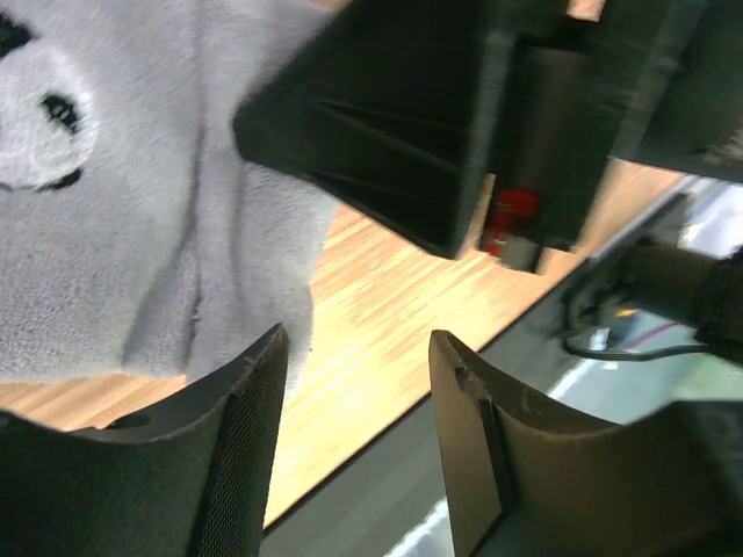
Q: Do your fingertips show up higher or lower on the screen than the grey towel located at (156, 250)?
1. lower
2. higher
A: 1
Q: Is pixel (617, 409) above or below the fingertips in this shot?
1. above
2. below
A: 2
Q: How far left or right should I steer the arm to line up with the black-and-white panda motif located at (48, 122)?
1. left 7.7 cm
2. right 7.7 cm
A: 1
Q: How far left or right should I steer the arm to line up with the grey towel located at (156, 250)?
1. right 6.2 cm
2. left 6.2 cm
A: 2
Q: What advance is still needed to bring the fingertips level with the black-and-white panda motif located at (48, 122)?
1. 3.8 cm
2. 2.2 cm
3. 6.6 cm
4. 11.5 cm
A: 2
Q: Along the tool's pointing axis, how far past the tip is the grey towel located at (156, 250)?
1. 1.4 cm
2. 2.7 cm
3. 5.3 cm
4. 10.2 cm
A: 1
